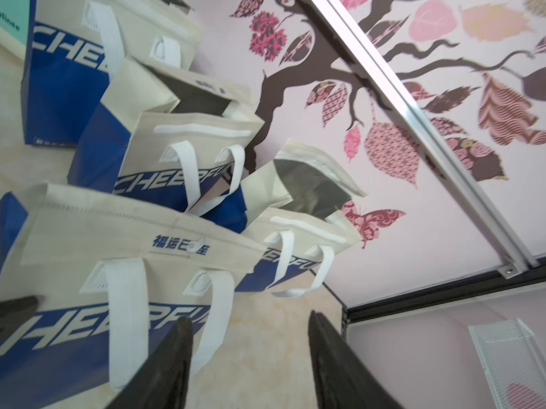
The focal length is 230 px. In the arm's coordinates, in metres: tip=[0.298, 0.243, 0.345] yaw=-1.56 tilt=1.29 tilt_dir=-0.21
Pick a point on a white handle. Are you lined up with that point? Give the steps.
White handle: pixel (127, 318)
Going straight down, the gripper lands at: (93, 393)
Gap right in the picture: about -0.031 m, after correcting for the viewing angle (in raw pixels, the point is right of the landing spot)
Gap up in the picture: about 0.022 m
Picture right, in the arm's axes = (cos(yaw), sin(yaw)) = (cos(-1.56), sin(-1.56)) = (0.011, -1.000)
Picture up, in the arm's axes = (-sin(yaw), cos(yaw)) = (1.000, 0.011)
Move = gap right * picture right + gap up * picture up = -0.031 * (0.011, -1.000) + 0.022 * (1.000, 0.011) = (0.022, 0.031) m
Target = tip + move = (0.298, 0.243) + (0.022, 0.031) = (0.320, 0.274) m
Length of the move = sqrt(0.022^2 + 0.031^2) = 0.038 m
Lined up (within 0.02 m)? 0.038 >= 0.02, so no
